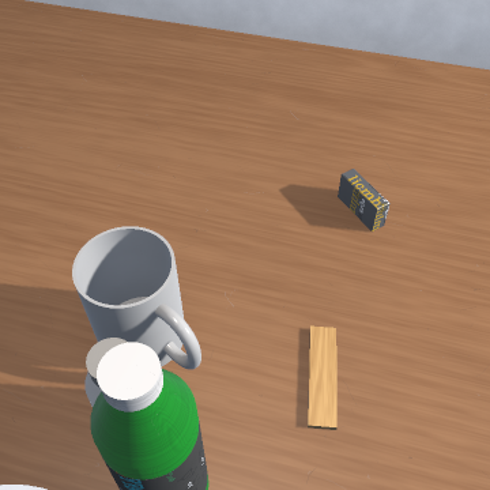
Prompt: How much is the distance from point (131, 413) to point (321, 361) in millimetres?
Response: 214

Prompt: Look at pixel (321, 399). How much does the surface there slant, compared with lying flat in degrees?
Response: 0

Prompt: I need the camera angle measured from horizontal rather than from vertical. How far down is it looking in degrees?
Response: 51

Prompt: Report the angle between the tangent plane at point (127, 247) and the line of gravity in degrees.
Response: 0

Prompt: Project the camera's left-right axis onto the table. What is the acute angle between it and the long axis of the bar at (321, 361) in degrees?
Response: 85

